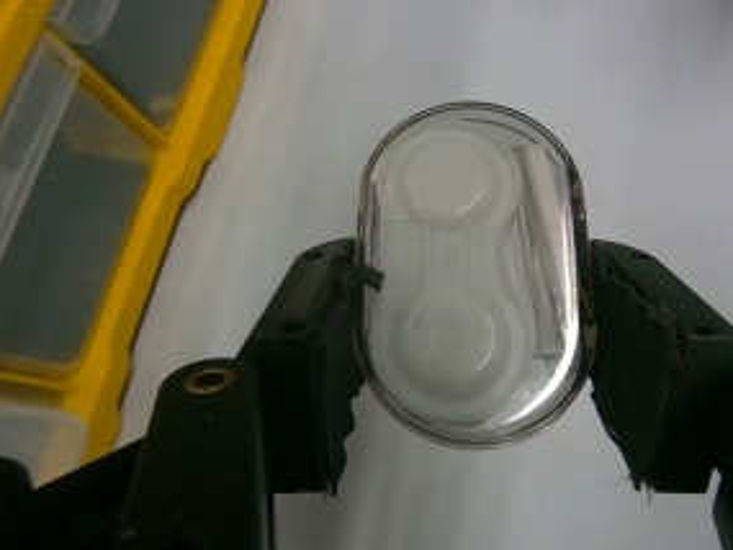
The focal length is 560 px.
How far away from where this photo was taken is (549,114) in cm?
26.9

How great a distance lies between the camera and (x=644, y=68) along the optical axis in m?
0.264

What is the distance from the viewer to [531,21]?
0.288 meters

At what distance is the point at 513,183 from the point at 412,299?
0.025 metres

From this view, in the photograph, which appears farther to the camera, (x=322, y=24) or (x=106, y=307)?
(x=322, y=24)

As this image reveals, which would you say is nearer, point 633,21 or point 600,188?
point 600,188

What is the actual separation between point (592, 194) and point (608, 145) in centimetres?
2.7

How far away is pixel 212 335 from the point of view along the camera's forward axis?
10.75 inches

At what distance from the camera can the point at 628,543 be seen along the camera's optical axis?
0.670ft

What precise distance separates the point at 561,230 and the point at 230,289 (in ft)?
0.712

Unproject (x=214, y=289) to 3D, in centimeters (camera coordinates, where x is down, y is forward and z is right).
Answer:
(0.7, 28.1, -7.3)

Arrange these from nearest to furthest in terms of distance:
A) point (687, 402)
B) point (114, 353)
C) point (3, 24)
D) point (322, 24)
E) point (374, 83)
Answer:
1. point (687, 402)
2. point (3, 24)
3. point (114, 353)
4. point (374, 83)
5. point (322, 24)

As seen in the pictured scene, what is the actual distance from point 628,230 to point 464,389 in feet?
0.656

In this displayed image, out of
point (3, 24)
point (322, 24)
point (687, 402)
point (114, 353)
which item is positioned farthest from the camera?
point (322, 24)

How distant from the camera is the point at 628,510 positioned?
0.207 metres

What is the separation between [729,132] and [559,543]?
19.8cm

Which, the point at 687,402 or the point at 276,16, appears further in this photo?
the point at 276,16

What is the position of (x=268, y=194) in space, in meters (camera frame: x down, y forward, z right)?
(-0.042, 0.291, -0.049)

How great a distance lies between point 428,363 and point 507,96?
23.4 centimetres

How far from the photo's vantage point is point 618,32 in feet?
0.899

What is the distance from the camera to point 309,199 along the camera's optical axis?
0.285 metres

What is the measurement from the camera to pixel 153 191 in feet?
0.911

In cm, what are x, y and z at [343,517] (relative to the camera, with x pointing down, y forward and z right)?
(10.0, 23.2, -0.9)
